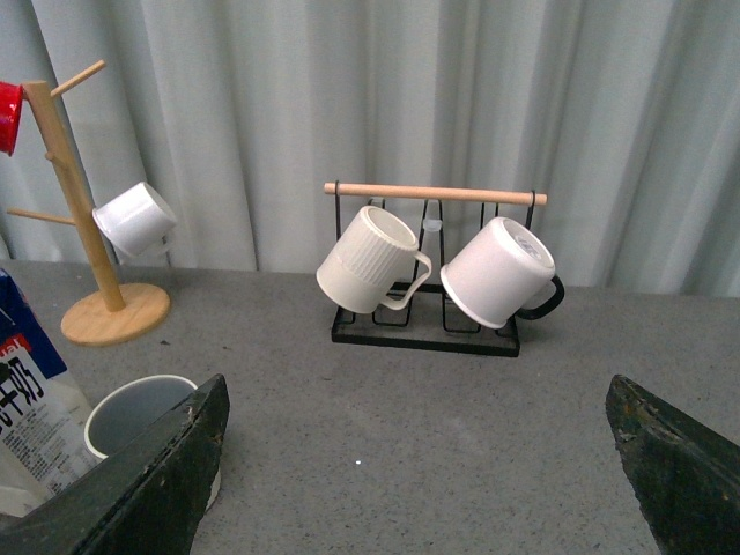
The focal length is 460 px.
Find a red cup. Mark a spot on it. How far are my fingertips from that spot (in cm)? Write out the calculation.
Where the fingertips would meet: at (407, 386), depth ≈ 10.0 cm
Red cup: at (12, 93), depth ≈ 42.8 cm
Ahead = object depth - fingertip depth = 42.8 - 10.0 = 32.8 cm
Right of the fingertips ≈ -34.4 cm
Down from the fingertips ≈ -20.1 cm
Total distance = √(ahead² + right² + down²) = √(32.8² + (-34.4)² + (-20.1)²) = 51.6 cm
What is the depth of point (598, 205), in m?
0.628
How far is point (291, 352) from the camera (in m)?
0.548
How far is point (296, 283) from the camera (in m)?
0.681
